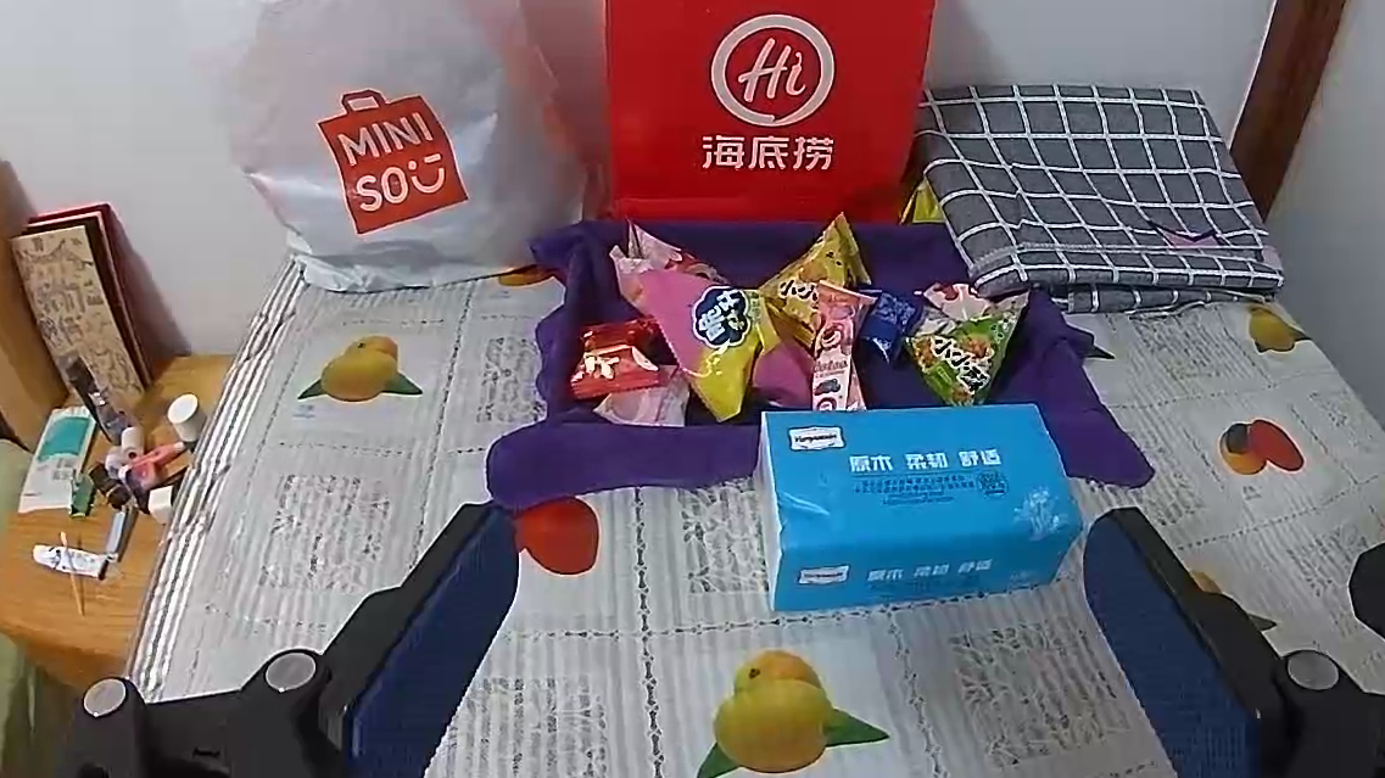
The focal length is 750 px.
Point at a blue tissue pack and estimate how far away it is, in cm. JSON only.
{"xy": [891, 503], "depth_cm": 34.0}
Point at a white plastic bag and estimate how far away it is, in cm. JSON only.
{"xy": [377, 74], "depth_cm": 39.7}
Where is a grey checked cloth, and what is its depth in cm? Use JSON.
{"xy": [1094, 195], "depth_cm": 61.0}
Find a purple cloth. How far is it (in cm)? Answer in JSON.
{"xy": [573, 453], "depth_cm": 38.3}
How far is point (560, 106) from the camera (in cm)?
52.5
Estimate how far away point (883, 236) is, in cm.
57.4
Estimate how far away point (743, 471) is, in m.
0.410
